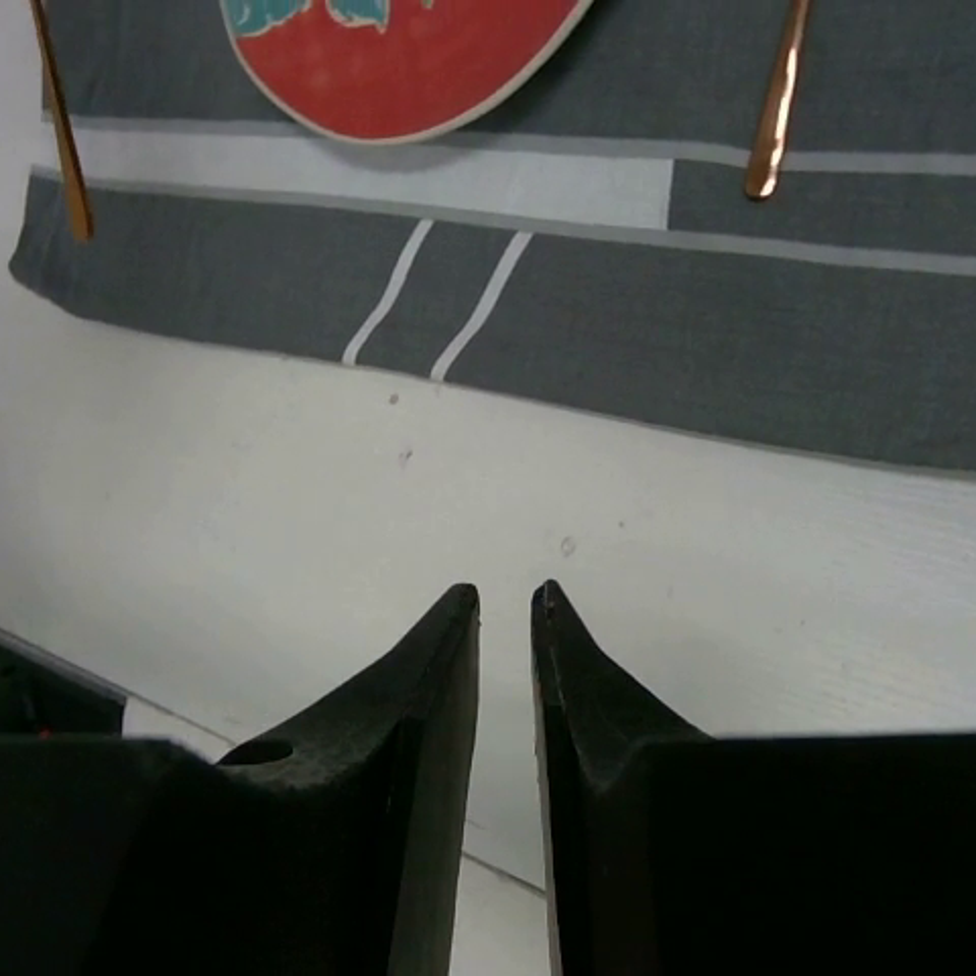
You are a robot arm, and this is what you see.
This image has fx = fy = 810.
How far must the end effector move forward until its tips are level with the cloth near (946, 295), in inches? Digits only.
5.4
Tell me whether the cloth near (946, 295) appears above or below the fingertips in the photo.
above
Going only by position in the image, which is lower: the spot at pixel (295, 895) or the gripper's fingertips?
the spot at pixel (295, 895)
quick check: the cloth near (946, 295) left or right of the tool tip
right
